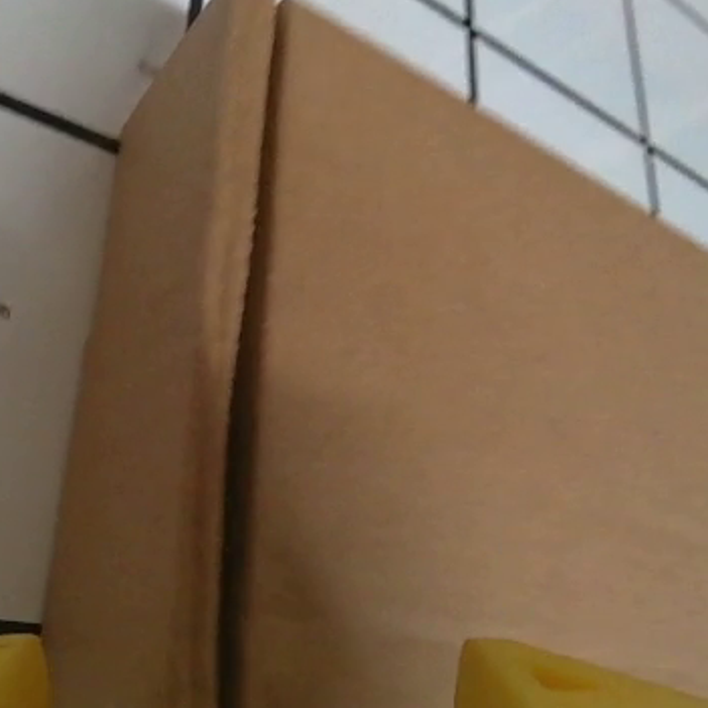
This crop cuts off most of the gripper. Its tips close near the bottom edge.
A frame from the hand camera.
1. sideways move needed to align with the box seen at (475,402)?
right: 38 millimetres
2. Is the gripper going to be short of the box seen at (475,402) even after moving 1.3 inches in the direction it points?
yes
